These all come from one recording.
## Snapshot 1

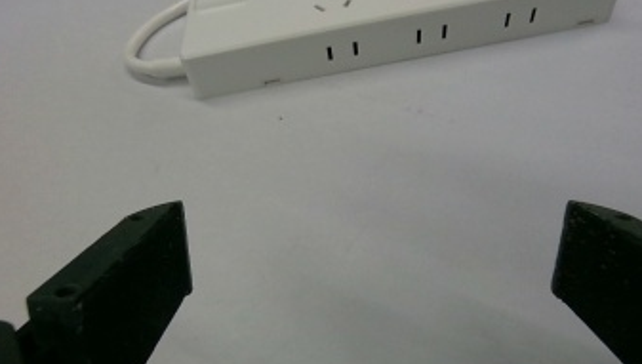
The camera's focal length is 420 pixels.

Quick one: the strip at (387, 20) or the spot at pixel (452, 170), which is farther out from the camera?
the strip at (387, 20)
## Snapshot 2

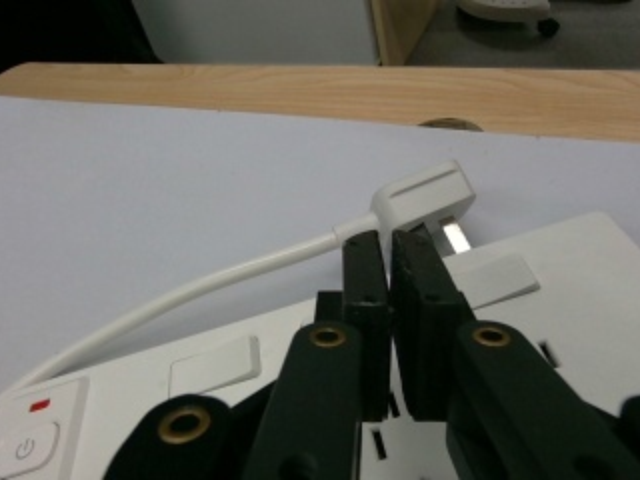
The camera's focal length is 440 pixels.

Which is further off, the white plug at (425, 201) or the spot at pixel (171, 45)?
the spot at pixel (171, 45)
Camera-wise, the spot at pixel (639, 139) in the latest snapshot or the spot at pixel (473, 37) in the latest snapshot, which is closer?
the spot at pixel (639, 139) in the latest snapshot
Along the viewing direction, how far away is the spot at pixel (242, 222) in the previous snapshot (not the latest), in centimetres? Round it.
roughly 16 cm
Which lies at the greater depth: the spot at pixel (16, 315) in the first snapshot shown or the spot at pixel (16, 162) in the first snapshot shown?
the spot at pixel (16, 162) in the first snapshot shown
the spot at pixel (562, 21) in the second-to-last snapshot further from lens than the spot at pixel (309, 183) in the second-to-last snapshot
yes
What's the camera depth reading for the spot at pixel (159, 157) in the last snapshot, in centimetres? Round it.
roughly 28 cm
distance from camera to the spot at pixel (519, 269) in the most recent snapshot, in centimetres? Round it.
roughly 13 cm
